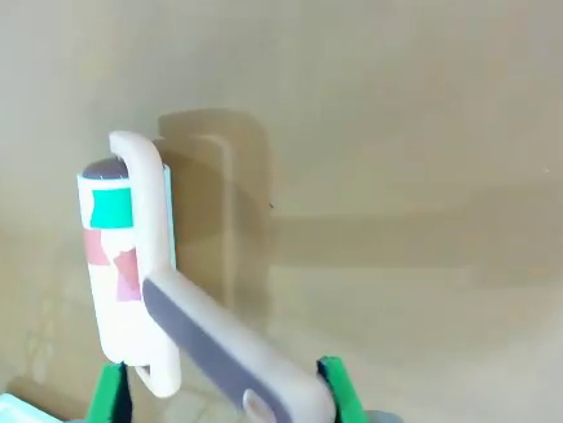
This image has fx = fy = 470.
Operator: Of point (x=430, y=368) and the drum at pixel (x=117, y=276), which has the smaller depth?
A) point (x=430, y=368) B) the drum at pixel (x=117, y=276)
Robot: B
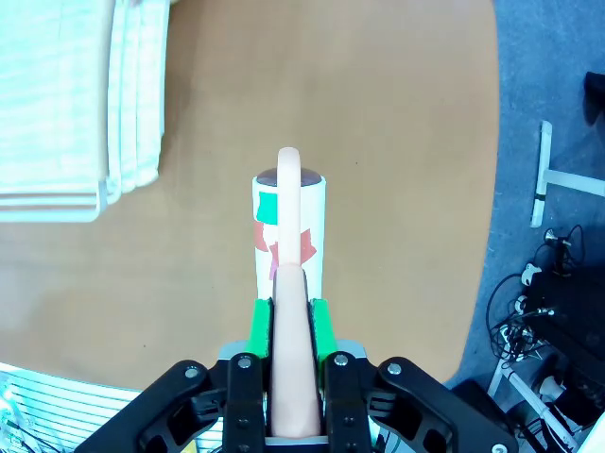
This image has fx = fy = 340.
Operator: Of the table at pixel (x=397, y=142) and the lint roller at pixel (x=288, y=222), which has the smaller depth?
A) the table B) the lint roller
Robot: B
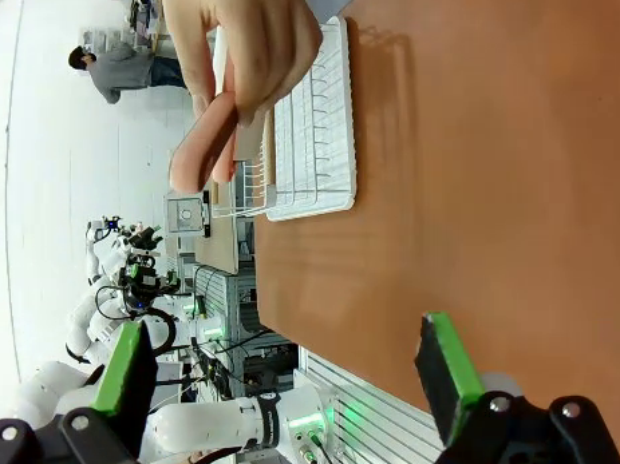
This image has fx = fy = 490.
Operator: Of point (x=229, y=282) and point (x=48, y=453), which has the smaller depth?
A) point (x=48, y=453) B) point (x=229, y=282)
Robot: A
